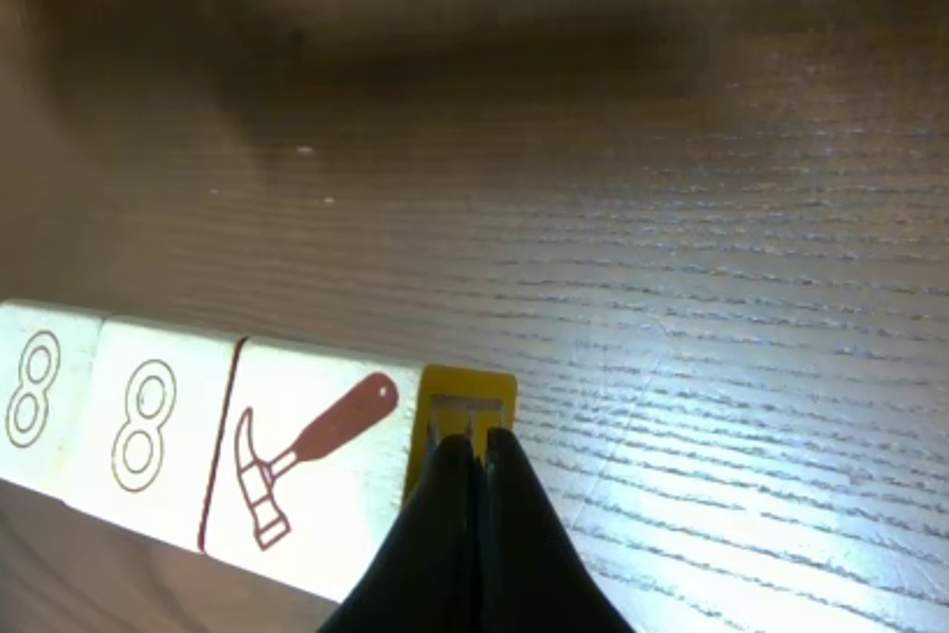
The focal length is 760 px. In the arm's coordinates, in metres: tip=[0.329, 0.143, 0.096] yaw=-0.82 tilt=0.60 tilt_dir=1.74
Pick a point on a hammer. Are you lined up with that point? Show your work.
Hammer: pixel (367, 399)
Going straight down, the gripper lands at: (669, 319)
Error right in the image ≈ -0.017 m
Error up in the image ≈ 0.008 m (measured parallel to the ground, though from here the point appears below the landing spot)
Image right, in the arm's axes = (cos(yaw), sin(yaw)) = (cos(-0.82), sin(-0.82)) = (0.682, -0.731)
Image up, in the arm's axes = (-sin(yaw), cos(yaw)) = (0.731, 0.682)
Move = error right × image right + error up × image up = -0.017 × (0.682, -0.731) + 0.008 × (0.731, 0.682) = (-0.006, 0.018) m
Target = tip + move = (0.329, 0.143) + (-0.006, 0.018) = (0.323, 0.161) m
Length of the move = √((-0.006)² + 0.018²) = 0.019 m
Lined up (within 0.02 m)? 0.019 < 0.02, so yes
